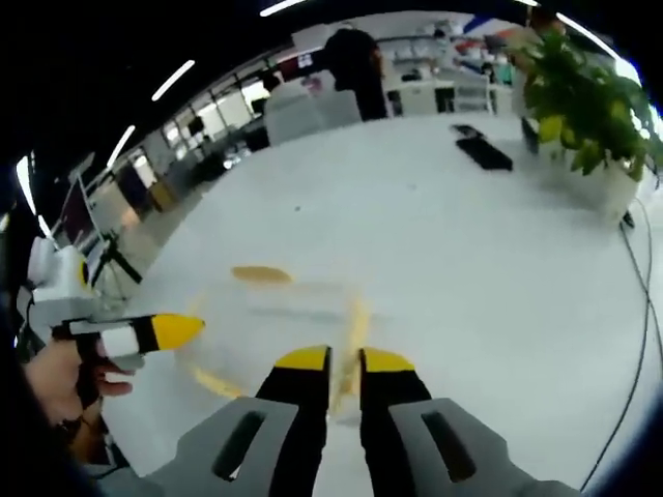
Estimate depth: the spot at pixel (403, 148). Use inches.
around 19 in
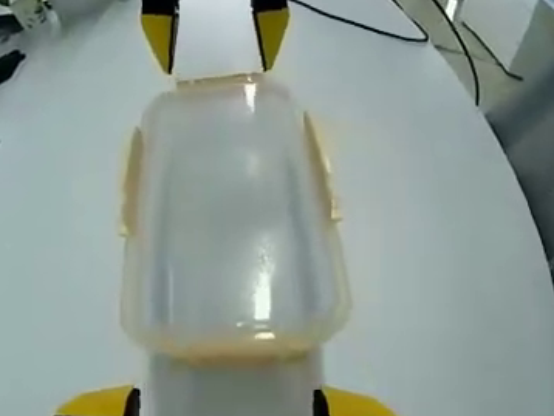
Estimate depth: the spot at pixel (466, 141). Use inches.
around 12 in
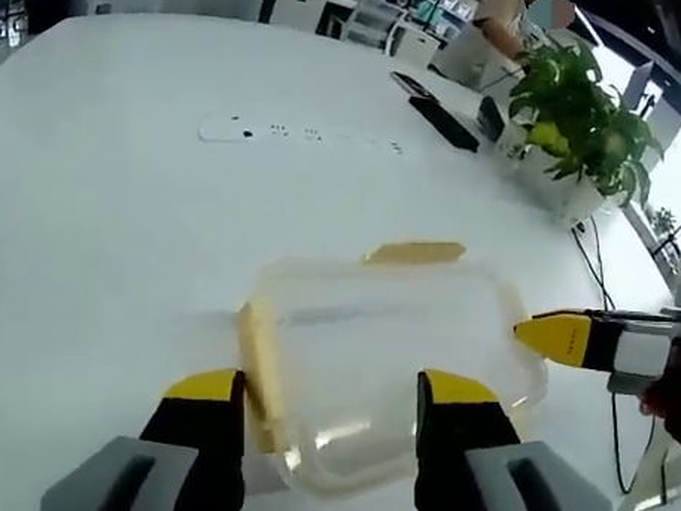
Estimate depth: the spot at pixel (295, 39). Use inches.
around 25 in
